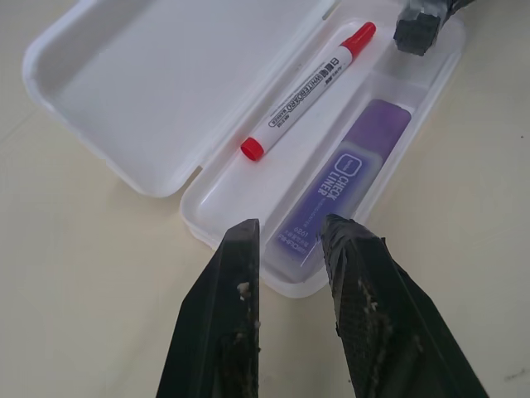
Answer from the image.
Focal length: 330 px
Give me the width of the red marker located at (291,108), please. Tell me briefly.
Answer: Roughly 1.3 cm.
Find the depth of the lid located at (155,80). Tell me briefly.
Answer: Estimated at 17.0 cm.
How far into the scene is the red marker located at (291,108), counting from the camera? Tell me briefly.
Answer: Roughly 20.8 cm from the viewpoint.
